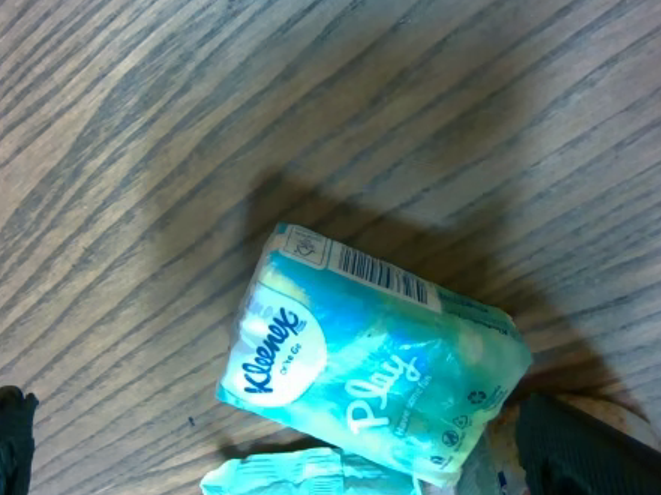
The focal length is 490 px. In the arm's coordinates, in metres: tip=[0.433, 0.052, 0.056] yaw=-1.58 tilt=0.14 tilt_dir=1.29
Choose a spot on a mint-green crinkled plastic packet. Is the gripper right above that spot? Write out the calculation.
Mint-green crinkled plastic packet: pixel (375, 360)
Where the gripper would land: (304, 321)
Offset right in the image ≈ 0.019 m
Offset up in the image ≈ -0.010 m
Image right, in the arm's axes = (cos(yaw), sin(yaw)) = (cos(-1.58), sin(-1.58)) = (-0.009, -1.000)
Image up, in the arm's axes = (-sin(yaw), cos(yaw)) = (1.000, -0.009)
Move = offset right × image right + offset up × image up = 0.019 × (-0.009, -1.000) + (-0.010) × (1.000, -0.009) = (-0.010, -0.019) m
New position = tip + move = (0.433, 0.052) + (-0.010, -0.019) = (0.423, 0.033) m
Length of the move = √((-0.010)² + (-0.019)²) = 0.021 m
Lined up (within 0.02 m)? 0.021 ≥ 0.02, so no
